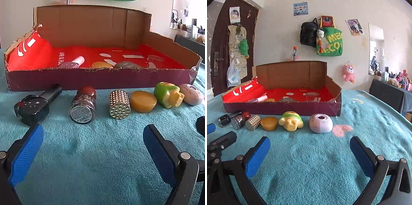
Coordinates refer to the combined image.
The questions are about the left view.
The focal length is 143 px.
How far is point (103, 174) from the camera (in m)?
0.103
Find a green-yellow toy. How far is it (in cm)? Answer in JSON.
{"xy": [168, 94], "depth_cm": 17.8}
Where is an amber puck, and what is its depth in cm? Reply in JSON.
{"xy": [143, 101], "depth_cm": 17.6}
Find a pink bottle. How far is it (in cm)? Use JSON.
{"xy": [74, 62], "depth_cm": 26.6}
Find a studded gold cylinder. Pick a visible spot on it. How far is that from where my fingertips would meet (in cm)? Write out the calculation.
Where the fingertips would meet: at (92, 124), depth ≈ 13.1 cm
Studded gold cylinder: at (119, 104), depth ≈ 15.9 cm
Forward = object depth - fingertip depth = 15.9 - 13.1 = 2.8 cm
Right of the fingertips ≈ 3.1 cm
Down from the fingertips ≈ -1.5 cm
Total distance = √(forward² + right² + down²) = √(2.8² + 3.1² + (-1.5)²) = 4.4 cm
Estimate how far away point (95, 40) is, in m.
0.433
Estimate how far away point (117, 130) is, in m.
0.150
